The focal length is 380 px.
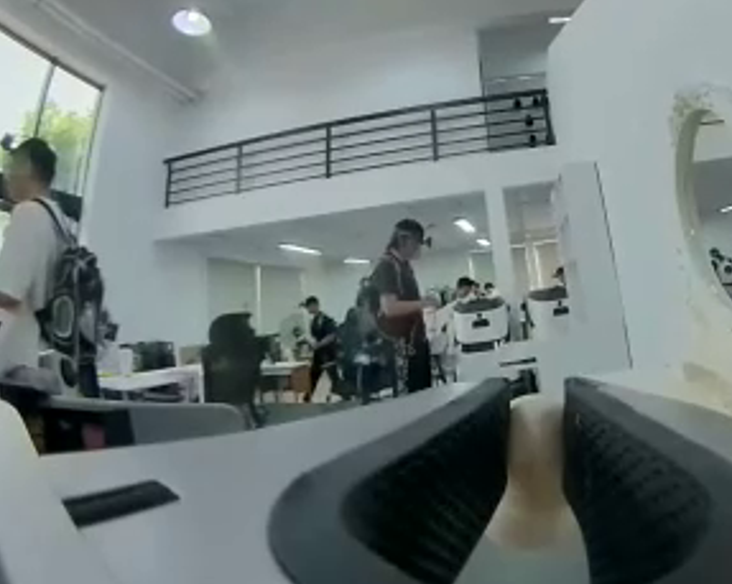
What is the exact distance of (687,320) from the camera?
1092mm

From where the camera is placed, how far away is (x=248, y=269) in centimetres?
665.3

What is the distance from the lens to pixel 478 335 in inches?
144.27

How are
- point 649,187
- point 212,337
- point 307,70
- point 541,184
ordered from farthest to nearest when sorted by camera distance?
point 307,70
point 541,184
point 212,337
point 649,187

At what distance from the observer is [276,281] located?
6.486 m

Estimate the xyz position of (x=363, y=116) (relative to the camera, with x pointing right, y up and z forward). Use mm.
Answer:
(-156, 2345, 5088)

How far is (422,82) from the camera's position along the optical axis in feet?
15.839

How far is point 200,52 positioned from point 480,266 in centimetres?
592.5

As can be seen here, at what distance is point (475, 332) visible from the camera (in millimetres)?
3672

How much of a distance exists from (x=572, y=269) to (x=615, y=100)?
1.318 meters

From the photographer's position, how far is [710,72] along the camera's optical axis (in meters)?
0.591

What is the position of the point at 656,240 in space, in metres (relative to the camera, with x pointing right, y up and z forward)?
(1.169, 0.158, 1.269)

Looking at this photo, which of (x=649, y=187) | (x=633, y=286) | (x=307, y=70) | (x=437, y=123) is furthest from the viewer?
(x=307, y=70)

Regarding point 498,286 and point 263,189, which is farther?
point 263,189

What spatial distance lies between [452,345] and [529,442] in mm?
3871

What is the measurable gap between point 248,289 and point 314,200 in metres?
2.123

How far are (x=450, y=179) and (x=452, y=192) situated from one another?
173 millimetres

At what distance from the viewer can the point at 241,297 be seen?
6675 millimetres

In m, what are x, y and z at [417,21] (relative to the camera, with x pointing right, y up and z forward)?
(0.447, 3.872, 4.807)

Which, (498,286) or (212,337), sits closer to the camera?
(212,337)

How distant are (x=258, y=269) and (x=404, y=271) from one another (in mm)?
4118

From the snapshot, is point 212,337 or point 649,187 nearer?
point 649,187

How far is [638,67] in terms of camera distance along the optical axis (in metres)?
1.070
